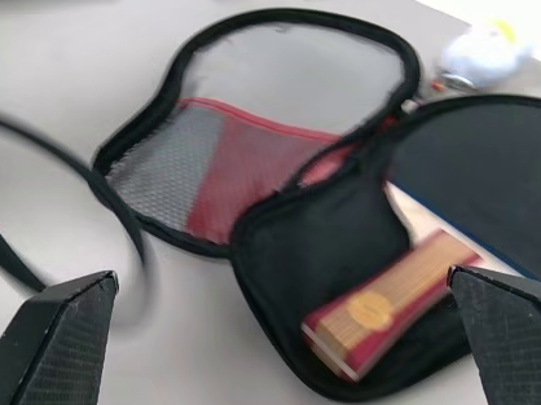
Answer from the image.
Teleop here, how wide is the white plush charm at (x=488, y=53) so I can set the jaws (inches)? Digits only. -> 1.7
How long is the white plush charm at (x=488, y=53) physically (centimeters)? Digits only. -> 6.8
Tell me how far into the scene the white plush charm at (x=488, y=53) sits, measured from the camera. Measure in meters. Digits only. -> 0.363
